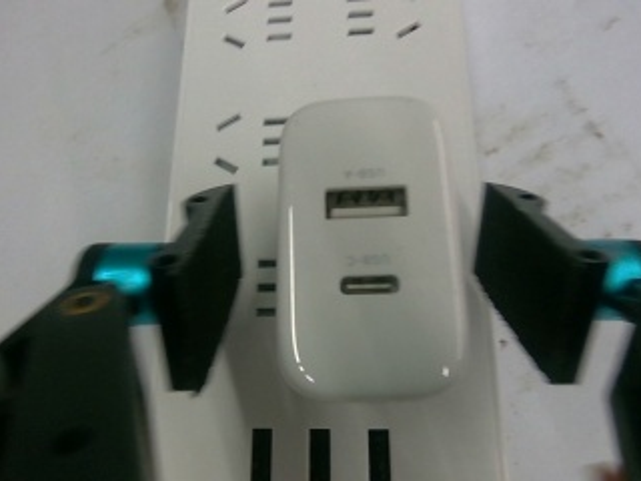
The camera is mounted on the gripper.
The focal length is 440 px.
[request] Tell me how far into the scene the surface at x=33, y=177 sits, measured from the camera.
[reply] 165 mm
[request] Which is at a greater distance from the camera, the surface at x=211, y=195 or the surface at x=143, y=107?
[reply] the surface at x=143, y=107
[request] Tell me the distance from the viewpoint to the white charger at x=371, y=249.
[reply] 94 mm
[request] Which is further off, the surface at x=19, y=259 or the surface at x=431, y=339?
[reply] the surface at x=19, y=259
